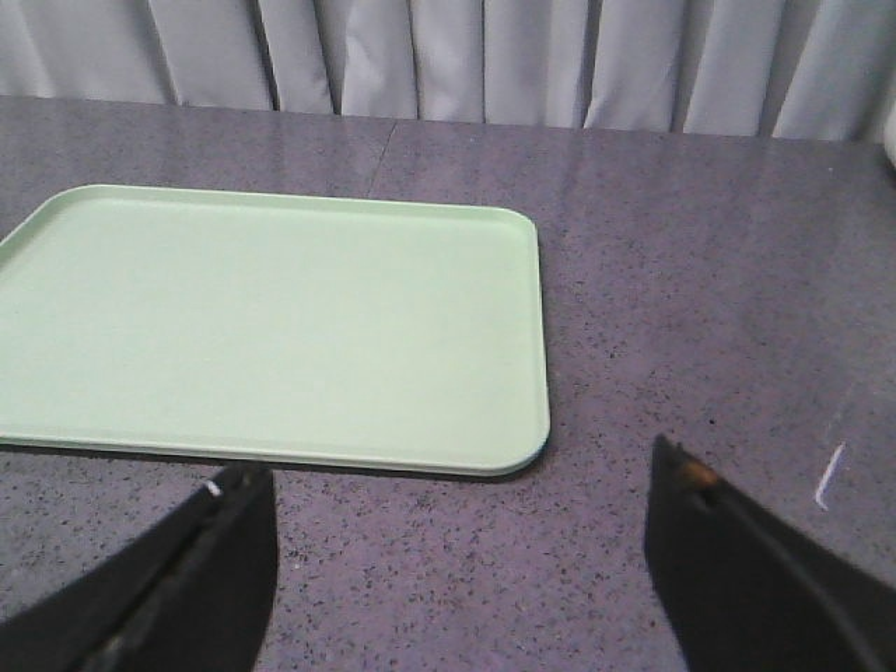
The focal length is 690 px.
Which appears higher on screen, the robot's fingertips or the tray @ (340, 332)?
the tray @ (340, 332)

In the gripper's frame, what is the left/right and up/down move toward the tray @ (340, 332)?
0.069 m to the left, 0.086 m down

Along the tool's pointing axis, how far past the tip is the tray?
approx. 0.297 m

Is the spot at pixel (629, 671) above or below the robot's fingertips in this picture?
below

